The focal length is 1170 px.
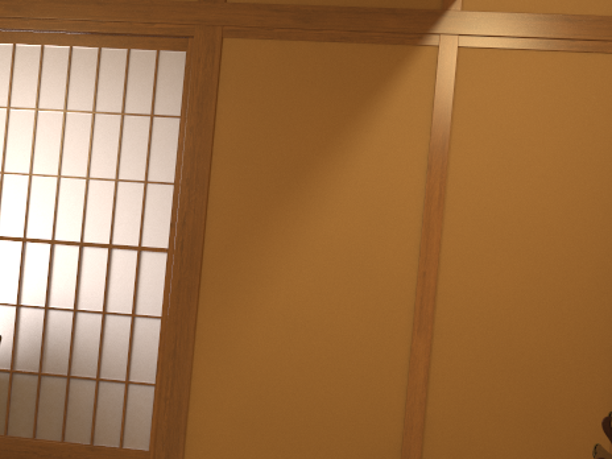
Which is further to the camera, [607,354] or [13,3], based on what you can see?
[13,3]

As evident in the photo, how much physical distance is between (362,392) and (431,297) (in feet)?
1.61

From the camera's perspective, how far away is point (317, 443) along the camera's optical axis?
4921mm

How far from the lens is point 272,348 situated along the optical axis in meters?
4.99

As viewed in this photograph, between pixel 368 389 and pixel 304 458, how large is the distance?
40 centimetres

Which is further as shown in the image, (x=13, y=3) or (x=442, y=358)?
(x=13, y=3)

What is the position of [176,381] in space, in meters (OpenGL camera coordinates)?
(-0.56, -0.66, -4.99)

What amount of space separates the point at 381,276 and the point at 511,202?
608 mm

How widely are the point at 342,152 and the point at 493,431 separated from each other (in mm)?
1336

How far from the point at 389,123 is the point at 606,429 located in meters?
2.31

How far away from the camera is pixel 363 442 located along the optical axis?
4.90 meters

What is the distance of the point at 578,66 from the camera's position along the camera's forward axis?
5.04 meters

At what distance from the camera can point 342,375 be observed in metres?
4.95

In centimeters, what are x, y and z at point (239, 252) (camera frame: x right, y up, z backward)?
(-29, -10, -506)

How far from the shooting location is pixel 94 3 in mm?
5243

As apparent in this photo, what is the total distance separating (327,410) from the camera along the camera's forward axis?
4.94 m

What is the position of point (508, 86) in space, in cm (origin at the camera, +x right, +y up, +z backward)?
(83, 58, -506)

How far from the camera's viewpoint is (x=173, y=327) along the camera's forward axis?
5.03 meters

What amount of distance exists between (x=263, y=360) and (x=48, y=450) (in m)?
1.04

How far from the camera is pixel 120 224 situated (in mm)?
9830
